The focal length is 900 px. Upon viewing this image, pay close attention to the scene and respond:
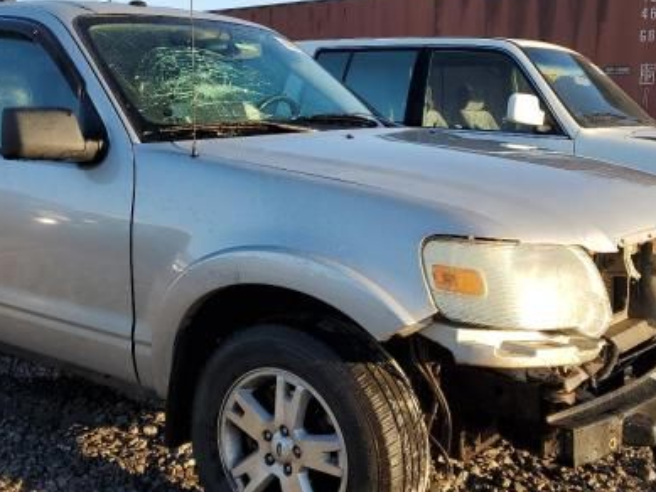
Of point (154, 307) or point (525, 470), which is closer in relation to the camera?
point (154, 307)

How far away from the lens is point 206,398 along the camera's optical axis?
9.45 feet

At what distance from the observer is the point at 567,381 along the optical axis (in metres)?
2.51

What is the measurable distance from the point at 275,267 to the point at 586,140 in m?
3.50

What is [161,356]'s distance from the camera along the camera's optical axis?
3.00 meters

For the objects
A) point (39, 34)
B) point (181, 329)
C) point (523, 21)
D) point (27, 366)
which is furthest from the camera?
point (523, 21)

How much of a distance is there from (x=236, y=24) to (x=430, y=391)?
2186mm

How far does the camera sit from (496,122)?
6.09 m

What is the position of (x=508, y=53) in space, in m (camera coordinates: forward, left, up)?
(6.03, -1.17, 1.26)

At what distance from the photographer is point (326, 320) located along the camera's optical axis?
267cm

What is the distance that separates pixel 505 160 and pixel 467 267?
2.54 feet

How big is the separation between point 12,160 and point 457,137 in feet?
5.86

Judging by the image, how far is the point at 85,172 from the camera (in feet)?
10.3

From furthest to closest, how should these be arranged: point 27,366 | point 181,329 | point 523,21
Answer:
1. point 523,21
2. point 27,366
3. point 181,329

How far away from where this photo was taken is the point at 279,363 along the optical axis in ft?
8.77

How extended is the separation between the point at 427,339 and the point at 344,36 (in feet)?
29.0

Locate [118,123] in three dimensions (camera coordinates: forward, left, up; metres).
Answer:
(3.12, 0.73, 0.43)

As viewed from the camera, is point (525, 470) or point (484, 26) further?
point (484, 26)

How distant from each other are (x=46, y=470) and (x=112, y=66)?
1.58 m

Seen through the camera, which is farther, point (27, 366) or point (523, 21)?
point (523, 21)

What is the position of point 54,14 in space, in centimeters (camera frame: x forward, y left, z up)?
(346, 106, 90)

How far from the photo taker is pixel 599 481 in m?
3.57

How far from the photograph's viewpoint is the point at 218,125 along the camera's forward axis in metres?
3.29
